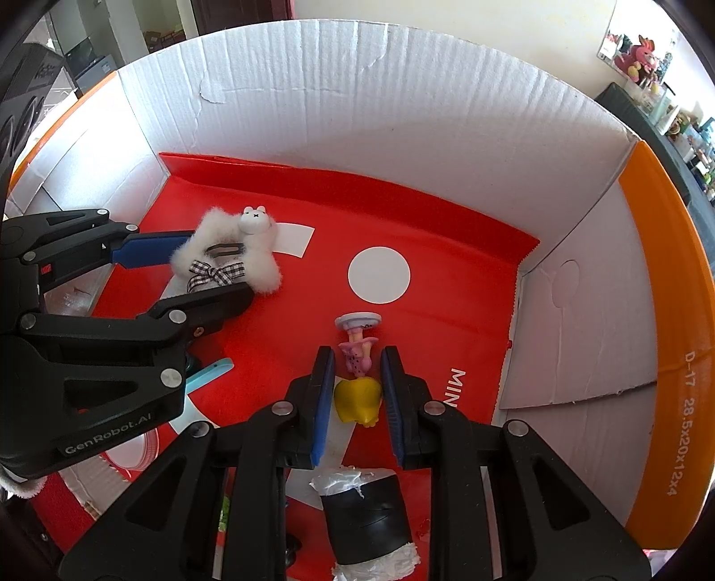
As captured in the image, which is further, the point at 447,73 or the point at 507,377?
the point at 507,377

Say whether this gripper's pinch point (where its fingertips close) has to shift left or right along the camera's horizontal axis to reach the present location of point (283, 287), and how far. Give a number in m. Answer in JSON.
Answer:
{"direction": "left", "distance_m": 0.039}

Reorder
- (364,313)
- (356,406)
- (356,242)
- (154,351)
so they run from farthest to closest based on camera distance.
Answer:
(356,242)
(364,313)
(356,406)
(154,351)

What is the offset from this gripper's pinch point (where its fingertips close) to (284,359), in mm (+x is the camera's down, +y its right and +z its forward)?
(-1, -35, -3)

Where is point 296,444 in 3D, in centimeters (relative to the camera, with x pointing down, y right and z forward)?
(4.5, -1.6, 6.7)

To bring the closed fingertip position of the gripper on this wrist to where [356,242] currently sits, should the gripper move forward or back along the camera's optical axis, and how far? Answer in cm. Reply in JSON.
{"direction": "forward", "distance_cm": 2.0}

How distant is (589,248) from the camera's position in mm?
86

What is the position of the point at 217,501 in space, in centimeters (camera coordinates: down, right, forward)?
(5.9, -3.7, 5.0)

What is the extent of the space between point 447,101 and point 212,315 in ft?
0.422

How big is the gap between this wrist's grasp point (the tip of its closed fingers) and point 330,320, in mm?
24

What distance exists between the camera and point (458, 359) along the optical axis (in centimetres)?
12.4

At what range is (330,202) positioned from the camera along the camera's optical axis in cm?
15.4

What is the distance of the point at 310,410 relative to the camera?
78 mm

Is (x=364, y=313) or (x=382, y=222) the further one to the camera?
(x=382, y=222)

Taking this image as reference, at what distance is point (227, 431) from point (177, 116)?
0.173 metres

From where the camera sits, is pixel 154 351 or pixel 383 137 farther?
pixel 383 137

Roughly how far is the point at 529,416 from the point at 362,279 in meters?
0.107

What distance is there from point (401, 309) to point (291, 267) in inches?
2.43

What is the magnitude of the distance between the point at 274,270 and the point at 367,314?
0.170 feet

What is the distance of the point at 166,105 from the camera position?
112mm

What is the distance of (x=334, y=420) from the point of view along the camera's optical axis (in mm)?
114

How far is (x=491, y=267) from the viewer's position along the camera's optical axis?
0.464 ft

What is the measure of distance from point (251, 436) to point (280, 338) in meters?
0.069

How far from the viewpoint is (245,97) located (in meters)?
0.107

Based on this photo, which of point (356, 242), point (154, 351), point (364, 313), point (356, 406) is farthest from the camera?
point (356, 242)

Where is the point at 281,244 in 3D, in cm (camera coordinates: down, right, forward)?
(-2.3, -4.2, 15.0)

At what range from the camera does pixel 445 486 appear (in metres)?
0.047
